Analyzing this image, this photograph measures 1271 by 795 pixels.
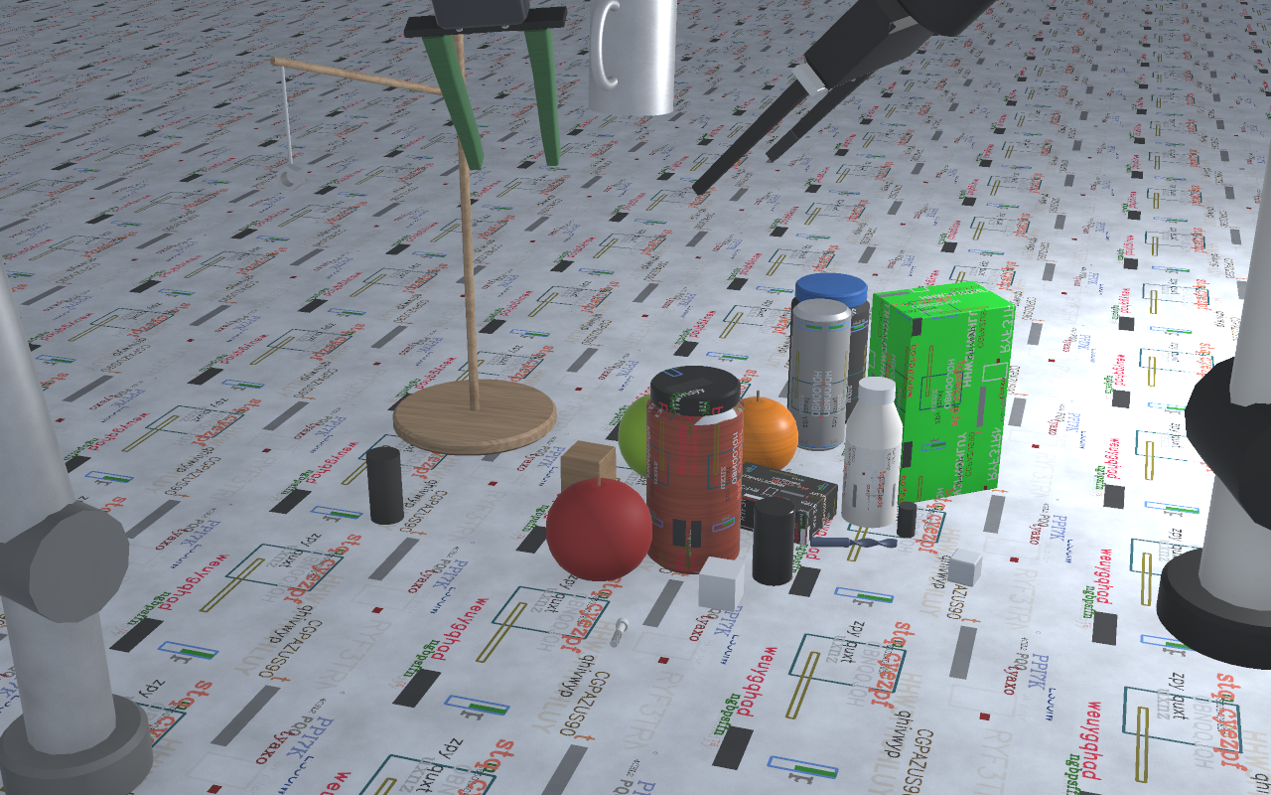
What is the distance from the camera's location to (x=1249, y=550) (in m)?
1.082

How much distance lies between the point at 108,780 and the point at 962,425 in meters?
0.740

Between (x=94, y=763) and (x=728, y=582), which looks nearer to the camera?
(x=94, y=763)

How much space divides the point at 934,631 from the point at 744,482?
0.231 metres

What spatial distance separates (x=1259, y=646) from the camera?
1.078m

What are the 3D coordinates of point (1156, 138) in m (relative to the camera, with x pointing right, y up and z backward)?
(0.864, 0.429, -2.543)

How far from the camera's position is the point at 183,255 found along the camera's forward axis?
196.4 cm

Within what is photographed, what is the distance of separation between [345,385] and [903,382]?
595mm

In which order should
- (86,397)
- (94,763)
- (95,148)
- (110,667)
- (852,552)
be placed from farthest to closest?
(95,148) > (86,397) > (852,552) > (110,667) > (94,763)

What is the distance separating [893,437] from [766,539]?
154 mm

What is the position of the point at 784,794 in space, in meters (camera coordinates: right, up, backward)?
(0.094, -0.248, -0.960)

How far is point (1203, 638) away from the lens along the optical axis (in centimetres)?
109.7

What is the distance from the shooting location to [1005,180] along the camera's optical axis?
7.551 feet

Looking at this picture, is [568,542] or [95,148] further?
[95,148]

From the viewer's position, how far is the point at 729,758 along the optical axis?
99.3 cm

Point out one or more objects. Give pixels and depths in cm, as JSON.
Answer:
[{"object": "cap", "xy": [907, 520], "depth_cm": 126.1}, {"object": "block", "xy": [964, 567], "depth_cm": 119.1}]

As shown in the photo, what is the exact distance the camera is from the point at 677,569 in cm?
120.7

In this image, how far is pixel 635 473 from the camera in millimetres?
1380
